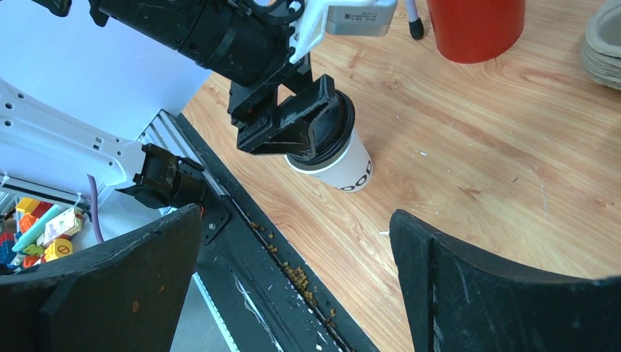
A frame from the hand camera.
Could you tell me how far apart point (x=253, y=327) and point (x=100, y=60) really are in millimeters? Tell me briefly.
Just about 602 millimetres.

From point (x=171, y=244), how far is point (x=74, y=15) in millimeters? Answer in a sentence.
They're about 676 millimetres apart.

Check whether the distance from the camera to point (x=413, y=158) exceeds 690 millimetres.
Nope

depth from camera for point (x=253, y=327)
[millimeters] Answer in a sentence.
Point (x=253, y=327) sits about 431 millimetres away.

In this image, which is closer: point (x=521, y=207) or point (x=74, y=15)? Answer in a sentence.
Point (x=521, y=207) is closest.

